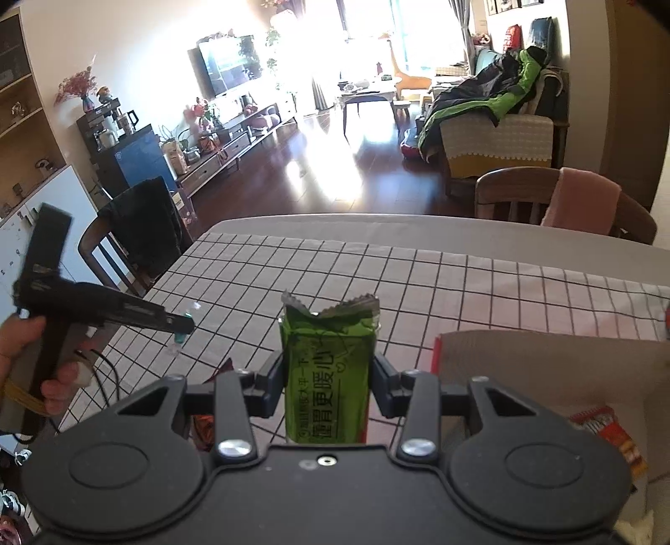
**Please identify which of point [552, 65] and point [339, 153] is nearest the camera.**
point [552, 65]

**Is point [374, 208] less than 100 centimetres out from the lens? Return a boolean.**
false

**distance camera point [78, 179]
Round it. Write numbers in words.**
one hundred forty centimetres

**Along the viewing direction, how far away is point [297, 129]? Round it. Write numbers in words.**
three hundred eighty-two centimetres

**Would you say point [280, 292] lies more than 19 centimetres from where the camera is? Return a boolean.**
true

